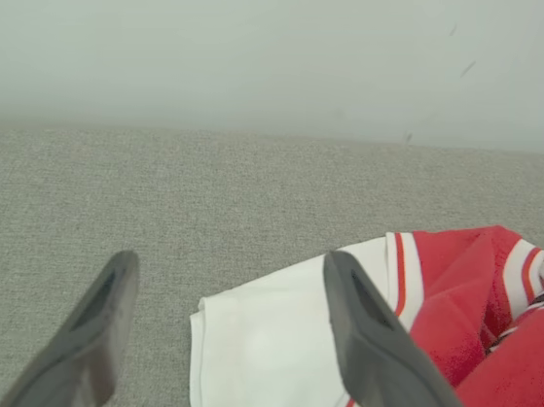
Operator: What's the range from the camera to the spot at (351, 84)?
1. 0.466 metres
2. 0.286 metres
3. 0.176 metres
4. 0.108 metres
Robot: 1.
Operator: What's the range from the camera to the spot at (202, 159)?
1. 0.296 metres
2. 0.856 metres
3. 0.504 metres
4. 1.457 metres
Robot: 1.
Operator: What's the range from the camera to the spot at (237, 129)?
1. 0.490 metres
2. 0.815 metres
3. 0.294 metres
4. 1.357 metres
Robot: 1.
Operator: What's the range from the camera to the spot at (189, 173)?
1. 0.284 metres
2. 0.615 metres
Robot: 1.
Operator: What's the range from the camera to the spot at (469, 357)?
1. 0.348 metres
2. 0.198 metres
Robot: 2.
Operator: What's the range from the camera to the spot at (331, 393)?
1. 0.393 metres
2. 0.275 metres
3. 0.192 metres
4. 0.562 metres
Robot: 3.
